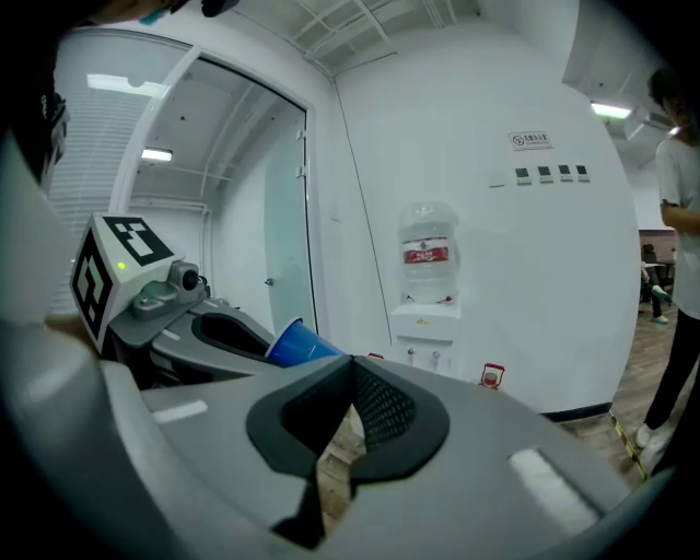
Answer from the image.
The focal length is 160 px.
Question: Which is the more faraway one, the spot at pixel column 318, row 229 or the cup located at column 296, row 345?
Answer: The spot at pixel column 318, row 229.

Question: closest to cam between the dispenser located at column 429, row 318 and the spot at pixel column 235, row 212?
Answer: The dispenser located at column 429, row 318.

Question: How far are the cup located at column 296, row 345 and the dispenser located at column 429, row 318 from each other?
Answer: About 0.619 metres.

